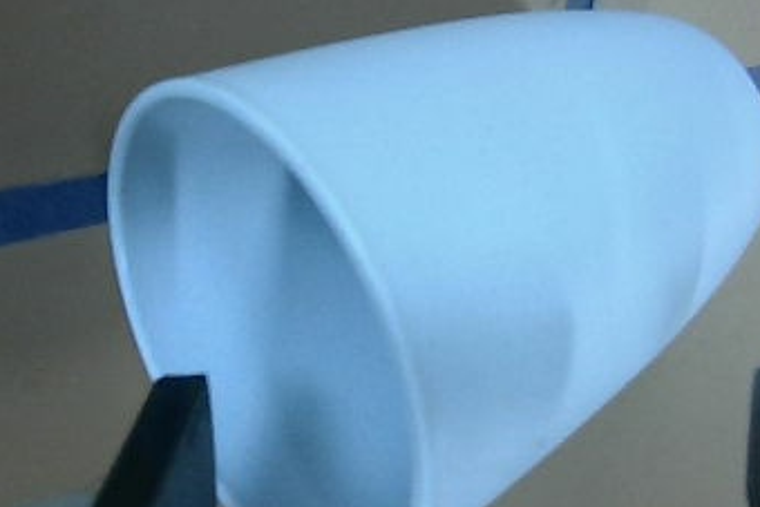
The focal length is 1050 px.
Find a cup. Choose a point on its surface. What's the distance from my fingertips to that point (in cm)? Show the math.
Where the fingertips would meet: pixel (482, 406), depth ≈ 15.9 cm
Cup: pixel (416, 244), depth ≈ 13.1 cm
Forward = object depth − fingertip depth = 13.1 − 15.9 = -2.8 cm
Right of the fingertips ≈ -1.0 cm
Down from the fingertips ≈ -2.7 cm
Straight-line distance = √(forward² + right² + down²) = √((-2.8)² + (-1.0)² + (-2.7)²) = 4.0 cm
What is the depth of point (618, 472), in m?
0.34
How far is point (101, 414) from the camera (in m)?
0.20
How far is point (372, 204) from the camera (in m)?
0.13
